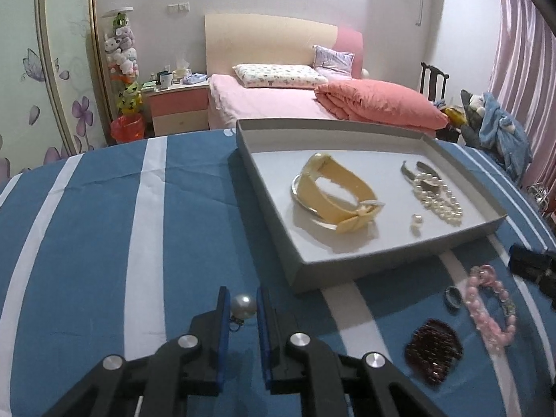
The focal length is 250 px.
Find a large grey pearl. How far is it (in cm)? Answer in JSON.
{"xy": [243, 304], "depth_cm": 11.2}
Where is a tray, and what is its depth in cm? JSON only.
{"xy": [365, 148], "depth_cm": 29.7}
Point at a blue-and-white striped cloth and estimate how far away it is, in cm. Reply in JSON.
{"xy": [98, 253], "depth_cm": 17.3}
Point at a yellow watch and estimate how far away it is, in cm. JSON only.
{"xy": [347, 219], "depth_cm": 17.7}
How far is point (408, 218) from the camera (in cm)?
20.8
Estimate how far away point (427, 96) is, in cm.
174.3
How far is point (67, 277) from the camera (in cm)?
15.6
